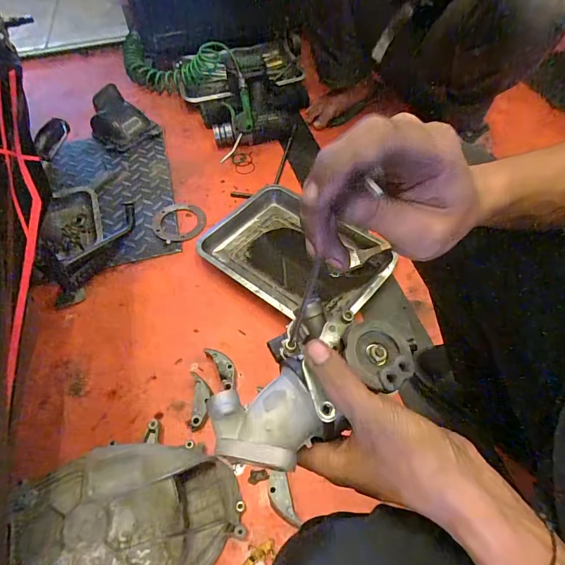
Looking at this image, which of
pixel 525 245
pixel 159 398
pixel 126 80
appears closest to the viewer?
pixel 525 245

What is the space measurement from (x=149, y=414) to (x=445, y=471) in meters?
0.518

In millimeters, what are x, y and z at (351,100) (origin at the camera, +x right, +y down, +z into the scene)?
(197, -521, 1074)

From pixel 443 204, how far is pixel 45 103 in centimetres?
136.0

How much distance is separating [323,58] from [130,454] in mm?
1134

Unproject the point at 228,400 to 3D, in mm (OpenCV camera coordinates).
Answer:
(-32, 71, 225)

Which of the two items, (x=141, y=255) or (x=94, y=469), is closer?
(x=94, y=469)

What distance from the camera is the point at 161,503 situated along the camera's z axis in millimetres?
465

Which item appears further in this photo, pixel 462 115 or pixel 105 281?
pixel 462 115

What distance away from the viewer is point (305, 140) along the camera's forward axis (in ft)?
3.381

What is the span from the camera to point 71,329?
27.35 inches

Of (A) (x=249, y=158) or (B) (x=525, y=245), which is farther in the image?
(A) (x=249, y=158)

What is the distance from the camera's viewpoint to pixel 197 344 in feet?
2.204

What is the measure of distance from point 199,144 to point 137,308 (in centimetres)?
52.2

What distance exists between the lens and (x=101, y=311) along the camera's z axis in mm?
719

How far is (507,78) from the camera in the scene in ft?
2.864

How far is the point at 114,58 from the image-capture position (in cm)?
139.4

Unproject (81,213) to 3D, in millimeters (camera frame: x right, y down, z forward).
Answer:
(-454, -156, 847)

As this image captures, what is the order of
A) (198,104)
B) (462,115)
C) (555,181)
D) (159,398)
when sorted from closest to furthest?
1. (555,181)
2. (159,398)
3. (462,115)
4. (198,104)

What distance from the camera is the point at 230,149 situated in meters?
0.982

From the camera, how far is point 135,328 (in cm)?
70.0

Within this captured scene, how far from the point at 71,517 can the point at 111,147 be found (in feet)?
2.947

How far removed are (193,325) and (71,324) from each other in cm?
22.9
